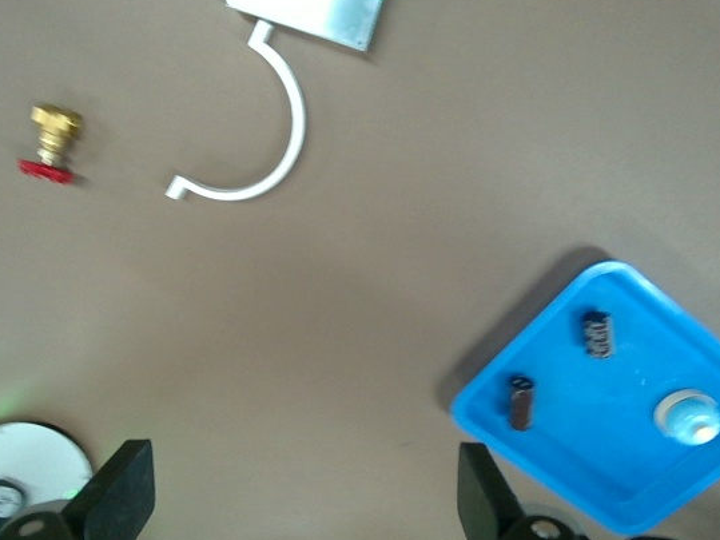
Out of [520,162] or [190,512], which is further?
[190,512]

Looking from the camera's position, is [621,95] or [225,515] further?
[225,515]

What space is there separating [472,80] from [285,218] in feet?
0.778

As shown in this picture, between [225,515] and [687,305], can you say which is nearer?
[687,305]

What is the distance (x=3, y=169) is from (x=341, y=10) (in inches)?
15.75

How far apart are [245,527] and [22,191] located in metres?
0.528

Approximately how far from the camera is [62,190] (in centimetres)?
55.3

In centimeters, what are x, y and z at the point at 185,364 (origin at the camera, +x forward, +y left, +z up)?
(63.0, 21.7, -11.6)

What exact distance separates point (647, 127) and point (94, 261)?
0.612m

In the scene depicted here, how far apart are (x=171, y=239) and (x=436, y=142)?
0.307 meters

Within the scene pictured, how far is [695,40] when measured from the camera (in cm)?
50.2

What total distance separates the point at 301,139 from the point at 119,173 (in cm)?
20.4

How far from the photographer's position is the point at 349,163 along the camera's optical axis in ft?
1.782

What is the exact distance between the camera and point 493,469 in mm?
133

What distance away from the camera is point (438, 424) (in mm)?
660

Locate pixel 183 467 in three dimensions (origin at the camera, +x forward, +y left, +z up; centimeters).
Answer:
(68.7, 23.9, -26.7)

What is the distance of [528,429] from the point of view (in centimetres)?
65.6

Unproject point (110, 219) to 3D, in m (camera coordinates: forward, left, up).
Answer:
(0.565, 0.279, 0.056)

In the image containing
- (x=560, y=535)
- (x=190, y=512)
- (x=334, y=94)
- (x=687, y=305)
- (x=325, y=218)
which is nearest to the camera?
(x=560, y=535)

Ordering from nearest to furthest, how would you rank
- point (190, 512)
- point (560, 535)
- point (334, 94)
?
point (560, 535)
point (334, 94)
point (190, 512)

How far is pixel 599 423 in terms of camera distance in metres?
0.653

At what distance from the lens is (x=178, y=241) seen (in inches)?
22.58

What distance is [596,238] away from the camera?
57.2 centimetres
